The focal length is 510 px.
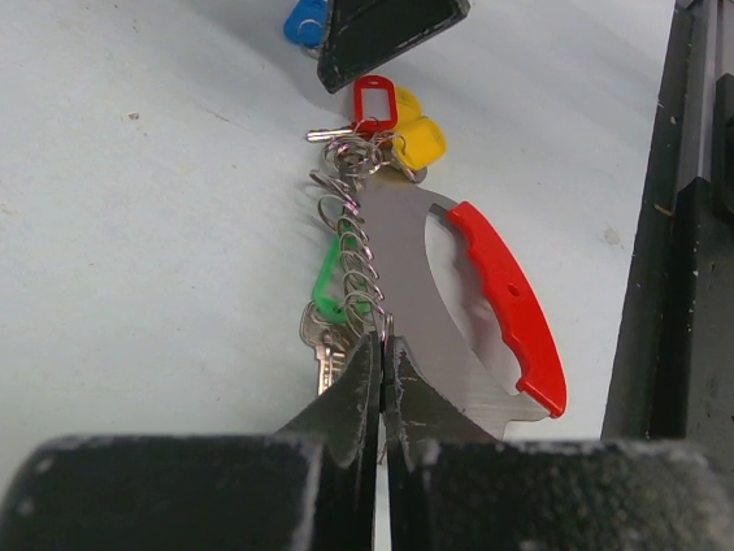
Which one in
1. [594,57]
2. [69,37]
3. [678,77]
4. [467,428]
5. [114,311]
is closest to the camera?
[467,428]

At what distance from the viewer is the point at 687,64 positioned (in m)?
0.497

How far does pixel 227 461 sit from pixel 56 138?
0.218 m

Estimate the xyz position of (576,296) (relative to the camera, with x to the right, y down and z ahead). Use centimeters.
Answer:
(10.9, 1.1, 26.0)

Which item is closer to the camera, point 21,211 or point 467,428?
point 467,428

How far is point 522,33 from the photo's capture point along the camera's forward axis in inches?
14.75

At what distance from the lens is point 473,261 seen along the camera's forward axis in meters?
0.238

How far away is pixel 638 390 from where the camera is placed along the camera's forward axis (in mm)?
251

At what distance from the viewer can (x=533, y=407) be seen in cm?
19.0

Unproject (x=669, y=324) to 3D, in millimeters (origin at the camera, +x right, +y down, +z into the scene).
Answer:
(175, 28, 283)

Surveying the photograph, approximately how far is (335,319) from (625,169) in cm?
24.4

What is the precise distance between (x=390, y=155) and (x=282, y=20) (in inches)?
4.39

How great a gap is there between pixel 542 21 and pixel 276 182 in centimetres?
28.9

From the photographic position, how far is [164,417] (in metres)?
0.168

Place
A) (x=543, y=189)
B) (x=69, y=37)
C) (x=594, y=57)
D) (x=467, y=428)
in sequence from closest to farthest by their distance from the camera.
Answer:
(x=467, y=428), (x=69, y=37), (x=543, y=189), (x=594, y=57)

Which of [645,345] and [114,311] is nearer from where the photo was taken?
[114,311]

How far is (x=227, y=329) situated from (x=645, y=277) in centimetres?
24.7

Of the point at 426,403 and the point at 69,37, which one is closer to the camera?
the point at 426,403

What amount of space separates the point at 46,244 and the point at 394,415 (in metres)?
0.158

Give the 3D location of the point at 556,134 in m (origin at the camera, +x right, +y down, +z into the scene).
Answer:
(0.124, -0.092, 0.325)

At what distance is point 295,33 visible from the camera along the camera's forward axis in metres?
0.280

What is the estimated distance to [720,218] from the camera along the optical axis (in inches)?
13.18

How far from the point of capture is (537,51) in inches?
14.51
